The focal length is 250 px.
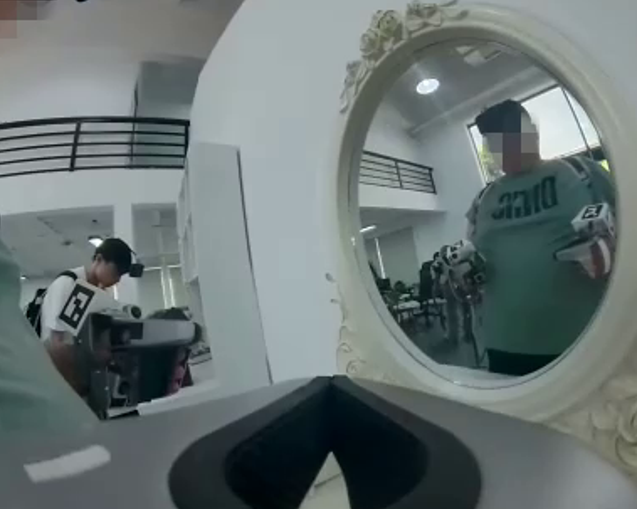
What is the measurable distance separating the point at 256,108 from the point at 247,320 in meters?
0.95

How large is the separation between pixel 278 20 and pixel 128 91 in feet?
14.78

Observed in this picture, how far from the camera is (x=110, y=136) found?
3110 mm

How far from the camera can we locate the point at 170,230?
3.08 metres

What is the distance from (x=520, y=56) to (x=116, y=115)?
5.14 metres

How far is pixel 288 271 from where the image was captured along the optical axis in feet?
2.82

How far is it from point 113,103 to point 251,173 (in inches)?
173.99

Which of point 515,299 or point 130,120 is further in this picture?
point 130,120

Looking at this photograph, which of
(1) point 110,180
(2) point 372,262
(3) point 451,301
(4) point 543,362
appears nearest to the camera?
(4) point 543,362

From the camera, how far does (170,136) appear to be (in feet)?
11.40

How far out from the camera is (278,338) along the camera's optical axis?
100.3 cm

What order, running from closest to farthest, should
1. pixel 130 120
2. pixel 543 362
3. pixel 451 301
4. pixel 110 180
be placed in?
pixel 543 362
pixel 451 301
pixel 110 180
pixel 130 120

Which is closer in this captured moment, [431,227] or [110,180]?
[431,227]

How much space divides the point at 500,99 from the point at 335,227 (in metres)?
0.38

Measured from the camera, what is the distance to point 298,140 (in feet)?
2.41

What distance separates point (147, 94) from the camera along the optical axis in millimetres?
3549

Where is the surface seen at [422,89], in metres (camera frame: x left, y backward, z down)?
(-0.179, -0.375, -0.288)

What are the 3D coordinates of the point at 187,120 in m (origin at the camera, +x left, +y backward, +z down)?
(2.094, -3.521, -2.114)

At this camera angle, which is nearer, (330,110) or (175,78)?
(330,110)

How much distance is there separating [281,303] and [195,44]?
5.50m

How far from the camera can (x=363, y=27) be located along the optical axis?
443 mm

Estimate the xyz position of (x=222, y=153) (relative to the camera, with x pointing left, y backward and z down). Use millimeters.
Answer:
(489, -1202, -509)

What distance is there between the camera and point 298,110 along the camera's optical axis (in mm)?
720
